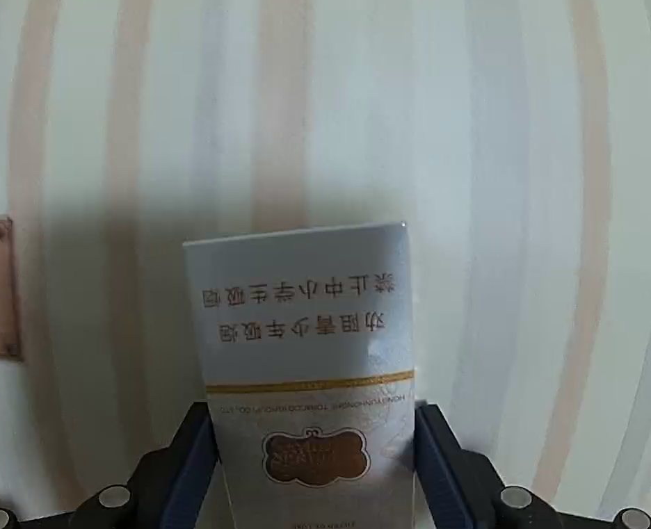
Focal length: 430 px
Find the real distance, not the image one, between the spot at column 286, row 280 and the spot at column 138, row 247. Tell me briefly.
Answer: It comes to 0.045 m.
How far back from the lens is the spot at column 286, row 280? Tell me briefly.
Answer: It's 0.101 m away.
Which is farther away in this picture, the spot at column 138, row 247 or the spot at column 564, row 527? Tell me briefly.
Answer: Looks like the spot at column 138, row 247.
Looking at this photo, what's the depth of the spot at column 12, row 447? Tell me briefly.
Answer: Depth: 0.118 m.
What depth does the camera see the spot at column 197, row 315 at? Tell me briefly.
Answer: Roughly 0.101 m from the viewpoint.
